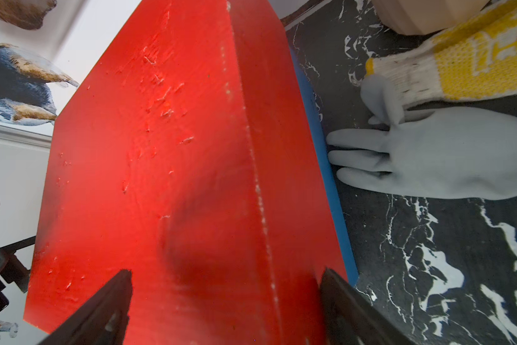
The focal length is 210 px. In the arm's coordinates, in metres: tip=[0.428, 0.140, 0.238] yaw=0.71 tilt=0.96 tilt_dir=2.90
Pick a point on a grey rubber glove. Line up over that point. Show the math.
Grey rubber glove: at (438, 161)
Spot straight below the gripper: (228, 279)
Offset right in the image ≈ 0.098 m
Offset up in the image ≈ 0.078 m
Image right, in the arm's axes = (cos(yaw), sin(yaw)) = (cos(0.71), sin(0.71)) = (0.758, 0.652)
Image up, in the arm's axes = (-sin(yaw), cos(yaw)) = (-0.652, 0.758)
Move = offset right × image right + offset up × image up = 0.098 × (0.758, 0.652) + 0.078 × (-0.652, 0.758) = (0.023, 0.123) m
New position = tip + move = (0.428, 0.140) + (0.023, 0.123) = (0.451, 0.263) m
Length of the move = √(0.023² + 0.123²) = 0.125 m
Lined up to begin with (within 0.02 m)? 0.125 ≥ 0.02, so no
